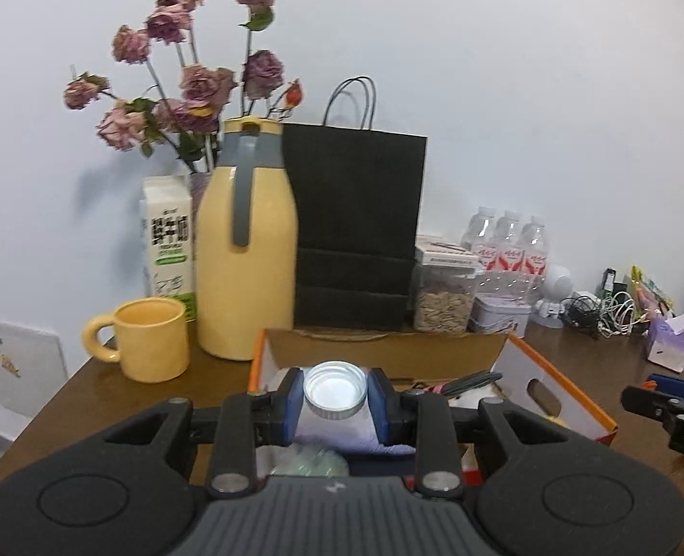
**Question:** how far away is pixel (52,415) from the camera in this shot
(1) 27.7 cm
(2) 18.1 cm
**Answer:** (1)

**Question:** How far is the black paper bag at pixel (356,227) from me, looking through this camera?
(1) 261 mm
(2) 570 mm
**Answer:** (2)

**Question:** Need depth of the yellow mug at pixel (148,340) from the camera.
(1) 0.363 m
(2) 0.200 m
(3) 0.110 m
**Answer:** (1)

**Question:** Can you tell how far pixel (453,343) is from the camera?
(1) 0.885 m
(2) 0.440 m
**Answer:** (2)

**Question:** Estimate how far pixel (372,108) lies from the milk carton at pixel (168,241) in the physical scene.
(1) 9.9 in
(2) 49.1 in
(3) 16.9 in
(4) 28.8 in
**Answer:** (3)

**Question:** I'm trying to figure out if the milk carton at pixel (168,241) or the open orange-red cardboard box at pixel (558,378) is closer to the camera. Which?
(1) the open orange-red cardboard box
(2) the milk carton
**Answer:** (1)

